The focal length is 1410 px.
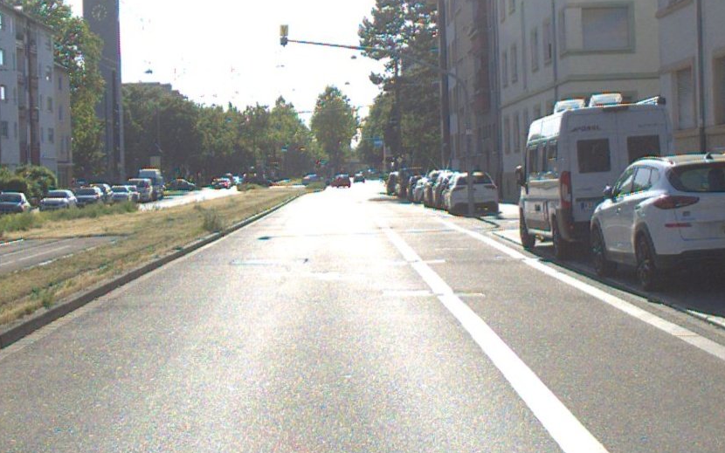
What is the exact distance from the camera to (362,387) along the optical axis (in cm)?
1031

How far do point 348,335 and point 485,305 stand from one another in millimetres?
3686

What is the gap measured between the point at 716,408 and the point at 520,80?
56.2m

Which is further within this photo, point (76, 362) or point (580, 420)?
point (76, 362)

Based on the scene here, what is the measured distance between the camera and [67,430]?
8458mm

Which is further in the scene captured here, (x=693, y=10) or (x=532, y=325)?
(x=693, y=10)

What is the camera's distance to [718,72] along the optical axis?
31587 millimetres

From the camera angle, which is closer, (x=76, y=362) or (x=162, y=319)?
(x=76, y=362)

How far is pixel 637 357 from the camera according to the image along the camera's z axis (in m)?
12.1

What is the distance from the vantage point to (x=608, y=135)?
23.9 metres

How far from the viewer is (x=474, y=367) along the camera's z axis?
451 inches

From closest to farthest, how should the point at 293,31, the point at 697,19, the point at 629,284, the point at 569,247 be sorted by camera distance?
1. the point at 629,284
2. the point at 569,247
3. the point at 697,19
4. the point at 293,31

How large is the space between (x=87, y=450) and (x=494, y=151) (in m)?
68.9

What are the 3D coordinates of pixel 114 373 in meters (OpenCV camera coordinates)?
(-1.92, 1.08, 10.93)

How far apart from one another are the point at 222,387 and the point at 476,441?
2.62m

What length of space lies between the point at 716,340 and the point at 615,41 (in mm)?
39197

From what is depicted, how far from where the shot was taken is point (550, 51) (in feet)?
187

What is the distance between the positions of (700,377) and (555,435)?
288 cm

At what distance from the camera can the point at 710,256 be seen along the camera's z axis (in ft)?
57.6

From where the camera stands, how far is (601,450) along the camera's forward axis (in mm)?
8049

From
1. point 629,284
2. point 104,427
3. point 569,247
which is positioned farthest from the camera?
point 569,247

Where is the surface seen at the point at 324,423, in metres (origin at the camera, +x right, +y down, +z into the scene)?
(-0.23, 1.16, 8.77)

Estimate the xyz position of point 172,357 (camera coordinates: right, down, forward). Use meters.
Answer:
(-1.60, 1.05, 11.91)
